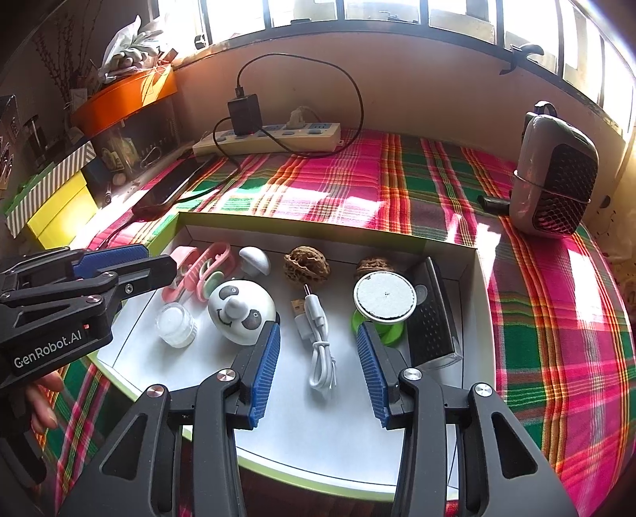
From the surface at 126,361 to the surface at 204,356 it is 73 mm.
The depth of the surface at 146,357 is 138 mm.
The range from the camera to the surface at 397,226 is 209 mm.
The surface at 126,361 has a depth from the camera of 134 mm.
